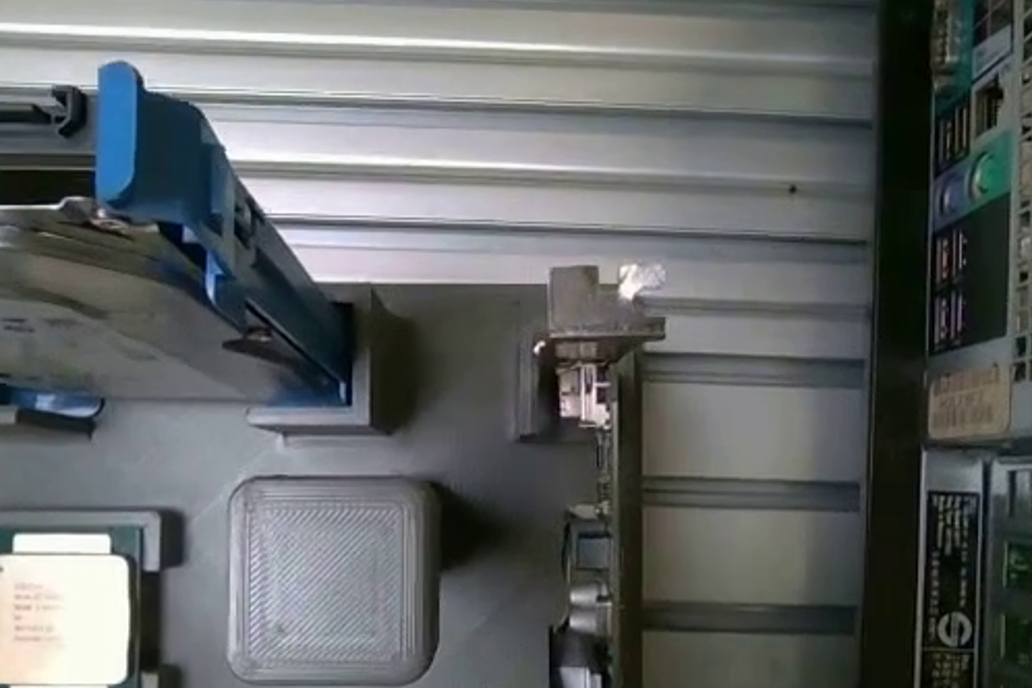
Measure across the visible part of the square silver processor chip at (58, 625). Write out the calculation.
Physical size ≈ 3.7 cm
Endpoints: (58, 556), (58, 684)
Size in pixels = 684 − 556 = 128 px
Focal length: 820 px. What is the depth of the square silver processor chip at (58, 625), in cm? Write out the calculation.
Distance from the camera = focal length × physical size ÷ size in pixels = 820 × 3.7 ÷ 128 = 23.7 cm
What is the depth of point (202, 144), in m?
0.10
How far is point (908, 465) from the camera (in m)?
0.24
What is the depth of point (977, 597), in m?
0.24
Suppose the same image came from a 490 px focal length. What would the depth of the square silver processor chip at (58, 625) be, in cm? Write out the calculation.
Distance from the camera = focal length × physical size ÷ size in pixels = 490 × 3.7 ÷ 128 = 14.2 cm
